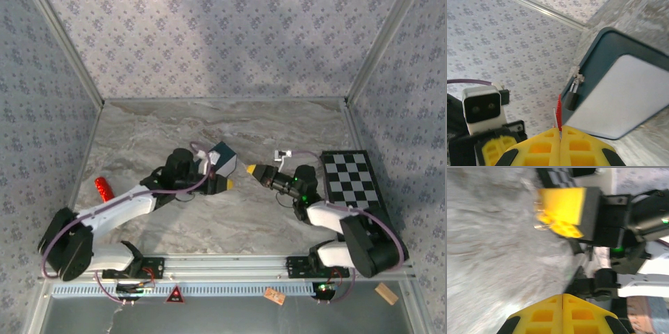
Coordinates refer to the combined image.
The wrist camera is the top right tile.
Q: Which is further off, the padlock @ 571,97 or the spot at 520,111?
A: spot at 520,111
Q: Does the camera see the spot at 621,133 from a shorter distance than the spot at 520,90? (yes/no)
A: Yes.
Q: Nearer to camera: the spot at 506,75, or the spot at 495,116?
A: spot at 495,116
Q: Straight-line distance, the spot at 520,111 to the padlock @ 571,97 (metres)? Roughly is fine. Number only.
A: 0.60
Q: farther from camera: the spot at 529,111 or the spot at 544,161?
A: spot at 529,111
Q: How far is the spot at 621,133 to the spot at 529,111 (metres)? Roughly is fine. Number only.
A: 0.58
